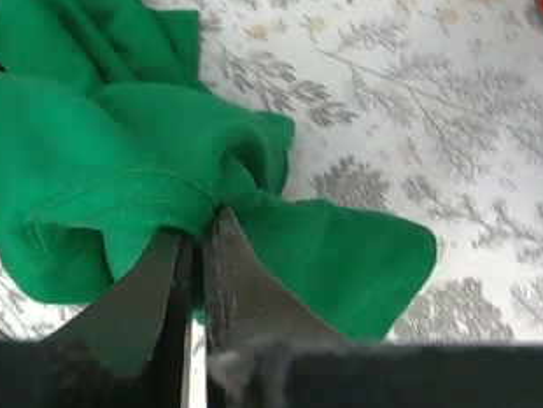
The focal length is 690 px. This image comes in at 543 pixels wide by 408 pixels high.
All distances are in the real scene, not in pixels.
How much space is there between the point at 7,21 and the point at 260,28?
0.175 metres

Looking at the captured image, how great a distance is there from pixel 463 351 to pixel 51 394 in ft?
0.067

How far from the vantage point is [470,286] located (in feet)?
1.434

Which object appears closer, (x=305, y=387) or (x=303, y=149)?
(x=305, y=387)

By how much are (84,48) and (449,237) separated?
0.866ft

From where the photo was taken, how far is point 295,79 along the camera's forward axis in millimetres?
473

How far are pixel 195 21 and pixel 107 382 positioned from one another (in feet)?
1.510

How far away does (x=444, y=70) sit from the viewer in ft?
1.507

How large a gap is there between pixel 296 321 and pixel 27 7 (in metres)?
0.407

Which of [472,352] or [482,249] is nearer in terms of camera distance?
[472,352]

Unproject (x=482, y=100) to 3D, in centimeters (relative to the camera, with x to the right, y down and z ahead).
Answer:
(13.6, -6.8, 45.3)

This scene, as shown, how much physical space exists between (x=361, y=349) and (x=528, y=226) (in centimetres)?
42.8

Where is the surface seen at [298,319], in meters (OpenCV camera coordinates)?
(0.003, 0.014, 0.088)

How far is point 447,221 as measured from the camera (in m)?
0.444

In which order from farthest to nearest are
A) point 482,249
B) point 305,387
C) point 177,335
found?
point 482,249
point 177,335
point 305,387

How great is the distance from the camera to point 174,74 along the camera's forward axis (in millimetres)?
460

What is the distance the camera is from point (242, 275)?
103 millimetres

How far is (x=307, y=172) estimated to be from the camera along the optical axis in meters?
0.462

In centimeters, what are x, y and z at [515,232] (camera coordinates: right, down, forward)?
(14.8, 1.6, 43.8)

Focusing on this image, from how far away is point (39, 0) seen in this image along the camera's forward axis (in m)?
0.436

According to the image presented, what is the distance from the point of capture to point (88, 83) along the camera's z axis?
1.385ft

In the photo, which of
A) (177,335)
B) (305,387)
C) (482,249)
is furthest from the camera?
(482,249)
